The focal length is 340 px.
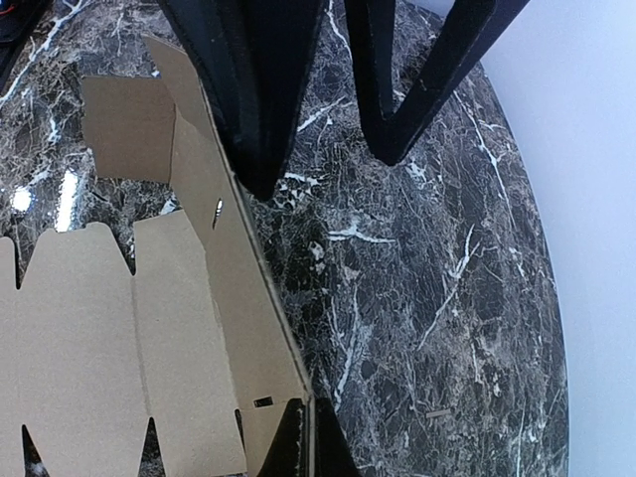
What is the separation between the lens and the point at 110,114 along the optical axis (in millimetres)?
189

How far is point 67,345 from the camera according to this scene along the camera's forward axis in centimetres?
19.5

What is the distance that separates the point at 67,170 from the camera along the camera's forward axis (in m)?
0.236

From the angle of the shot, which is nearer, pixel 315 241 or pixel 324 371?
pixel 324 371

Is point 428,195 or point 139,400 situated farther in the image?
point 428,195

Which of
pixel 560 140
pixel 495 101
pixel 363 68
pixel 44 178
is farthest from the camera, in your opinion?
pixel 495 101

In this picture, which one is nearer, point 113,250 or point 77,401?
point 77,401

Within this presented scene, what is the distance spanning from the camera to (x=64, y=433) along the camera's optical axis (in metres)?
0.172

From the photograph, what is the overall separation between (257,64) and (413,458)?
1.082 feet

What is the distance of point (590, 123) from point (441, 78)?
1.637 ft

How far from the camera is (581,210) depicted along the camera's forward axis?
394mm

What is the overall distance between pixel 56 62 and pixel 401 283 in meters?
0.426

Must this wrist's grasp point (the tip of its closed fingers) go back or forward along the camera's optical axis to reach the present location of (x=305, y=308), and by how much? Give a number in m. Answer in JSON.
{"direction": "forward", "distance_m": 0.179}

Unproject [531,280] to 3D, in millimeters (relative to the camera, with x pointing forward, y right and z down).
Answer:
(386, 297, 55)

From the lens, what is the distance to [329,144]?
33.4cm

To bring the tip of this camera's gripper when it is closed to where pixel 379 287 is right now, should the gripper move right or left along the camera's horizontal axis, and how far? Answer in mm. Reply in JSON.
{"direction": "right", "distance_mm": 63}

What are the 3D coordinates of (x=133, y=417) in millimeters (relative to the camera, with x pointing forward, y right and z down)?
(197, -124, 127)

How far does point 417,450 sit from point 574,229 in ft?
1.285

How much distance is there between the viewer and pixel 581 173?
1.283 ft

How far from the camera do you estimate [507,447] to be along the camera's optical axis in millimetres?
297

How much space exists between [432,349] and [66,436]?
1.057 ft

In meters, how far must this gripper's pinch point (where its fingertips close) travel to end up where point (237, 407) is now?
0.157

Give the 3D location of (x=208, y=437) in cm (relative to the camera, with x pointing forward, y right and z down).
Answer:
(21.0, -7.3, 14.3)

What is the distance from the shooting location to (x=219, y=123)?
0.260 ft

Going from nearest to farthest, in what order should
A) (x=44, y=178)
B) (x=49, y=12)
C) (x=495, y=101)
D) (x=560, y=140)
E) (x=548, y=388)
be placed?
(x=44, y=178)
(x=49, y=12)
(x=548, y=388)
(x=560, y=140)
(x=495, y=101)

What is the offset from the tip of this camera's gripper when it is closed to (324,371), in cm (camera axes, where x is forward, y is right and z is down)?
(16.8, 1.2, 5.5)

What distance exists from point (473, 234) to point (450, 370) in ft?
0.526
